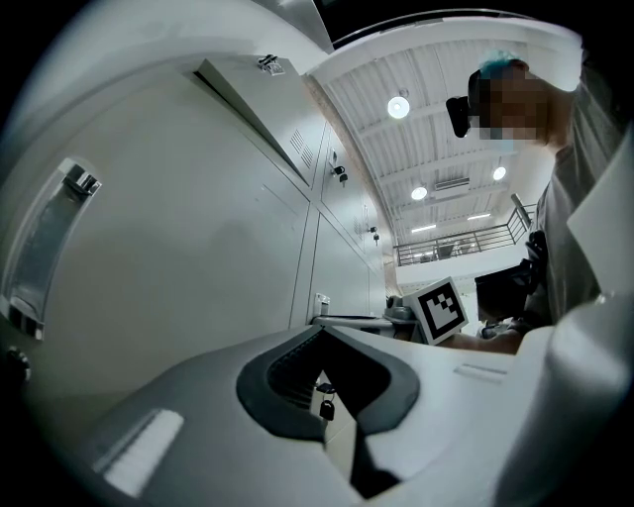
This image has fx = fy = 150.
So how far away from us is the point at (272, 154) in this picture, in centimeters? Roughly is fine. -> 19 centimeters
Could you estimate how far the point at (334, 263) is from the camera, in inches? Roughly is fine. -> 11 inches
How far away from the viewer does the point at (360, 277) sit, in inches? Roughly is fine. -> 16 inches
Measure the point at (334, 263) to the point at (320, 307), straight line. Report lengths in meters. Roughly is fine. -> 0.10 meters
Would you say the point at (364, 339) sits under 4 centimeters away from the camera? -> no
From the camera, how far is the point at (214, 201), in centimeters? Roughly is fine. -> 11 centimeters
